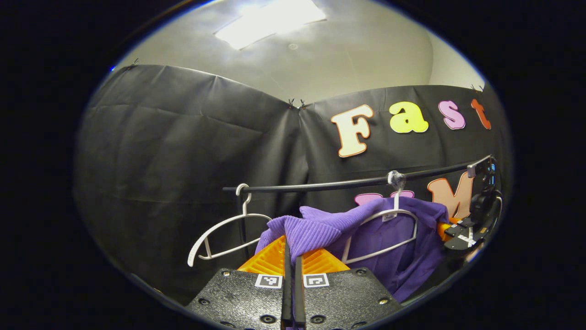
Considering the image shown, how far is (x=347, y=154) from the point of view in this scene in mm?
768

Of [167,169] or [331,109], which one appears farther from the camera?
[331,109]

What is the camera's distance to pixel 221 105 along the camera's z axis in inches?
22.72

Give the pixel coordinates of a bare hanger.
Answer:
(226, 234)

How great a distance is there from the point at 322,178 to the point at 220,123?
625 mm

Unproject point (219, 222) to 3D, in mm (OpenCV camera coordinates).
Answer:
(-275, 236, 468)

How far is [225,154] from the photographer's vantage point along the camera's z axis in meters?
0.548

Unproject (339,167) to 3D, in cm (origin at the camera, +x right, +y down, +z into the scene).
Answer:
(25.8, 0.1, 77.6)

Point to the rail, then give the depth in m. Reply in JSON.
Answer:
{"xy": [344, 184], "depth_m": 0.272}

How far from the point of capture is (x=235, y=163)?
575mm

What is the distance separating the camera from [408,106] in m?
0.596

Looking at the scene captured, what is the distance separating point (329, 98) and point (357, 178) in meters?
0.707

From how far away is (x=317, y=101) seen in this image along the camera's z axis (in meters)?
1.102

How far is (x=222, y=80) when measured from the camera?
0.605 metres

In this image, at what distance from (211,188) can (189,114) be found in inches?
13.74

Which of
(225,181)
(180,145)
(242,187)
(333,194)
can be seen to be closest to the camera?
(242,187)

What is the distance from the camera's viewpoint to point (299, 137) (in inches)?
38.12

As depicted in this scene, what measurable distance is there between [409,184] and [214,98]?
3.344ft

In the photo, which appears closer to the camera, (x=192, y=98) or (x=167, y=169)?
(x=167, y=169)
